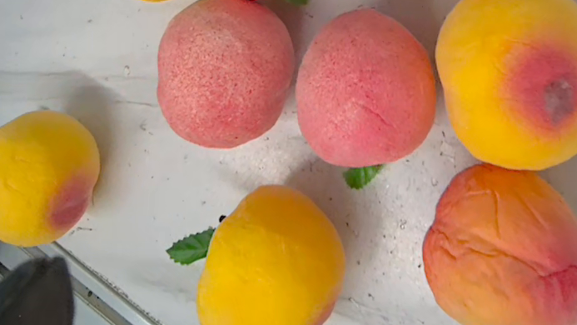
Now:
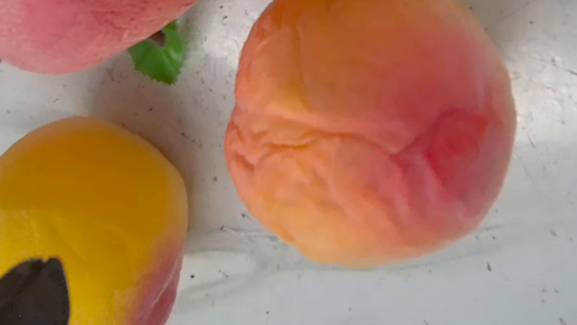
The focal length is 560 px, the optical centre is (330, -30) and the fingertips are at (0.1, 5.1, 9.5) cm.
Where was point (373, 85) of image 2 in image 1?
[538, 237]
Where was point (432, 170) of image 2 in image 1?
[560, 290]
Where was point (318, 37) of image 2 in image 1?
[508, 201]
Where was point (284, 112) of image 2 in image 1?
[481, 234]
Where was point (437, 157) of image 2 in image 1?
[564, 285]
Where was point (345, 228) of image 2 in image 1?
[505, 306]
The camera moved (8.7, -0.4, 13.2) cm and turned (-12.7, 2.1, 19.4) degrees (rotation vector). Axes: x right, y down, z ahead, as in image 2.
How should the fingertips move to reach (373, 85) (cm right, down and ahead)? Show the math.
In image 1: (538, 237)
Lens distortion: small
With the camera's turn undone = (538, 237) rotated by (12.7, -2.1, -19.4) degrees = (554, 24)
Shift in x = 554 - 373 = 181 px
Pixels from centre = 554 - 330 = 224 px
Depth = (focal length * move right - pixels from centre * move ahead) / shift = (560 * 8.7 - 224 * 13.2) / 181 = (4872 - 2956.8) / 181 = 1915.2 / 181 = 10.6 cm
Right of the camera ~ 0.8 cm
Down from the camera ~ 2.0 cm
From the fingertips = (right, down, depth) - fingertips = (0.8, 2.0, 10.6) - (0.1, 5.1, 9.5) = (0.7, -3.1, 1.1) cm
Between the fingers? no
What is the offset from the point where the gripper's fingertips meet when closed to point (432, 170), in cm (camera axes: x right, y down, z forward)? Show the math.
In image 1: (560, 290)
Lens distortion: small
With the camera's turn undone = (560, 290) rotated by (12.7, -2.1, -19.4) degrees = (584, 61)
Shift in x = 584 - 432 = 152 px
Pixels from centre = 584 - 330 = 254 px
Depth = (focal length * move right - pixels from centre * move ahead) / shift = (560 * 8.7 - 254 * 13.2) / 152 = (4872 - 3352.8) / 152 = 1519.2 / 152 = 10.0 cm
Right of the camera ~ 1.8 cm
Down from the camera ~ 3.3 cm
From the fingertips = (right, down, depth) - fingertips = (1.8, 3.3, 10.0) - (0.1, 5.1, 9.5) = (1.7, -1.8, 0.5) cm
Between the fingers? maybe
